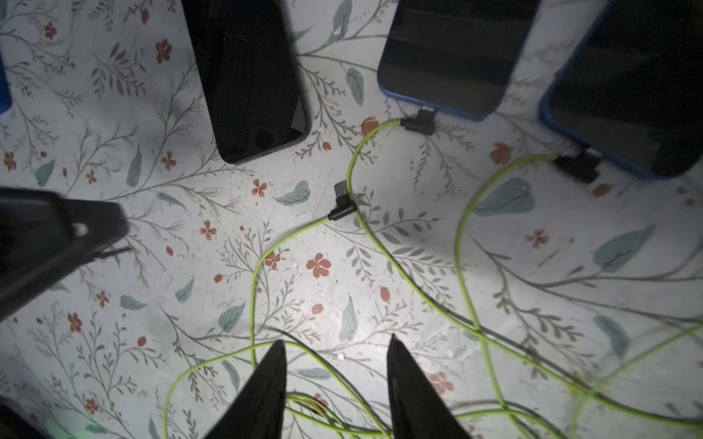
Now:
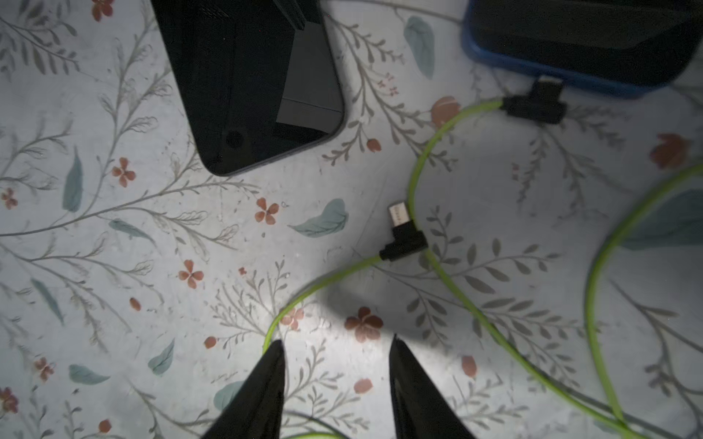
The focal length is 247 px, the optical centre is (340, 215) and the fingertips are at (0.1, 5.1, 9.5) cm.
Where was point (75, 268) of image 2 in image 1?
[131, 226]
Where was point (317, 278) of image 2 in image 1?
[289, 233]
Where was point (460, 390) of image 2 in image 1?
[379, 311]
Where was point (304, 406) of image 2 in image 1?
[278, 323]
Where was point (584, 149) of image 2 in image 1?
[452, 151]
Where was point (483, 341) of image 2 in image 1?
[394, 276]
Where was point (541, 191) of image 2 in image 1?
[427, 177]
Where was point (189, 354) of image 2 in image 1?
[203, 287]
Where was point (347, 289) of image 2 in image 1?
[308, 241]
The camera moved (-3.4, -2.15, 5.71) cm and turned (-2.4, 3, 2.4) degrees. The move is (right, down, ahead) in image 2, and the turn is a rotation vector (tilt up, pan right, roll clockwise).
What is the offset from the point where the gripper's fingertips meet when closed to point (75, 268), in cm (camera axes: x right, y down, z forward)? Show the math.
Same point in image 1: (131, 226)
Lens distortion: small
With the camera's turn undone = (131, 226) rotated by (2.4, -3, -2.4) degrees = (109, 225)
Disparity in y = 225 - 268 = -43 px
Pixels from centre = 225 - 215 = 10 px
Depth = (focal length * move down - pixels from centre * move ahead) / disparity = (247 * (-2.15) - 10 * 5.71) / (-43) = (-531.05 - 57.1) / (-43) = -588.15 / (-43) = 13.7 cm
Right of the camera: about -14.8 cm
Down from the camera: about 2.8 cm
From the fingertips = (right, down, depth) - fingertips = (-14.8, 2.8, 13.7) - (0.1, 5.1, 9.5) = (-14.9, -2.3, 4.2) cm
Would the fingertips close on that exact spot? no
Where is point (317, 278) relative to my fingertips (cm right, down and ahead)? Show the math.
Same point in image 1: (289, 233)
Lens distortion: small
With the camera's turn undone = (289, 233) rotated by (2.4, -3, -2.4) degrees = (276, 225)
Disparity in y = 225 - 278 = -53 px
Pixels from centre = 225 - 215 = 10 px
Depth = (focal length * move down - pixels from centre * move ahead) / disparity = (247 * (-2.15) - 10 * 5.71) / (-53) = (-531.05 - 57.1) / (-53) = -588.15 / (-53) = 11.1 cm
Right of the camera: about -1.1 cm
Down from the camera: about 2.6 cm
From the fingertips = (right, down, depth) - fingertips = (-1.1, 2.6, 11.1) - (0.1, 5.1, 9.5) = (-1.2, -2.5, 1.6) cm
Would the fingertips close on that exact spot? no
